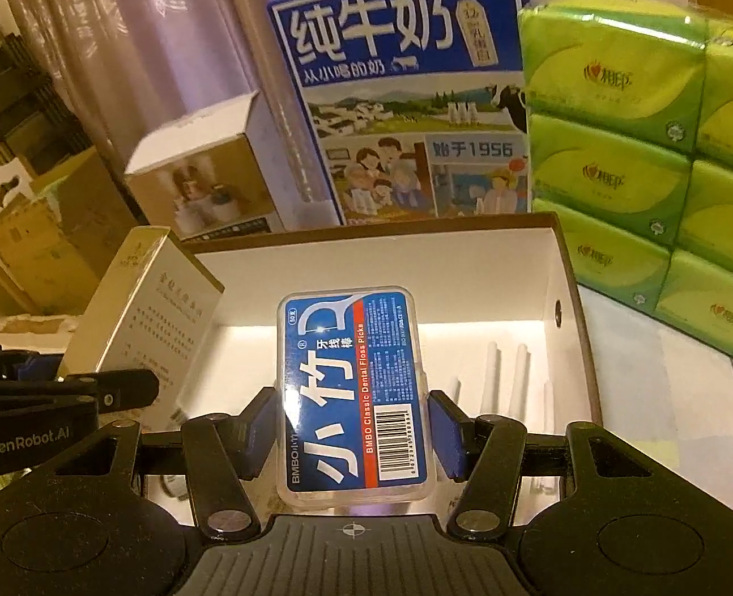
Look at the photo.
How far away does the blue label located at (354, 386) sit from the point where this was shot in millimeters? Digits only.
134
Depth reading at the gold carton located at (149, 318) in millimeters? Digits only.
192
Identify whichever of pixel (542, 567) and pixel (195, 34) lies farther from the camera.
pixel (195, 34)
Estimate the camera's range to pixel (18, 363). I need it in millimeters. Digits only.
152
